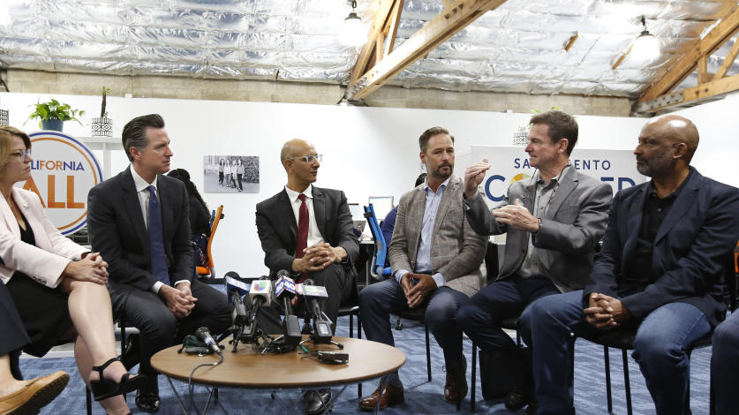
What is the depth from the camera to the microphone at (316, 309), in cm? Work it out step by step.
Edge pixels: (308, 279), (328, 343)
Actual span across the view ≈ 23.1 cm
Apparent span = √((328 - 308)² + (343 - 279)²) = 67 px
Focal length ≈ 570 px
Depth = focal length × actual span / apparent span = 570 × 23.1 / 67 = 196.5 cm
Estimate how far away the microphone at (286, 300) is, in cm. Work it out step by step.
Edge pixels: (283, 271), (291, 348)
Actual span across the view ≈ 27.2 cm
Apparent span = √((291 - 283)² + (348 - 271)²) = 77 px
Depth = focal length × actual span / apparent span = 570 × 27.2 / 77 = 201.4 cm
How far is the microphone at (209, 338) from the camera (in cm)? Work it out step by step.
Edge pixels: (198, 328), (220, 353)
Actual span across the view ≈ 11.2 cm
Apparent span = √((220 - 198)² + (353 - 328)²) = 33 px
Depth = focal length × actual span / apparent span = 570 × 11.2 / 33 = 193.5 cm
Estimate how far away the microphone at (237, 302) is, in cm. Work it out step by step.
Edge pixels: (231, 272), (241, 327)
Actual span across the view ≈ 19.4 cm
Apparent span = √((241 - 231)² + (327 - 272)²) = 56 px
Depth = focal length × actual span / apparent span = 570 × 19.4 / 56 = 197.5 cm
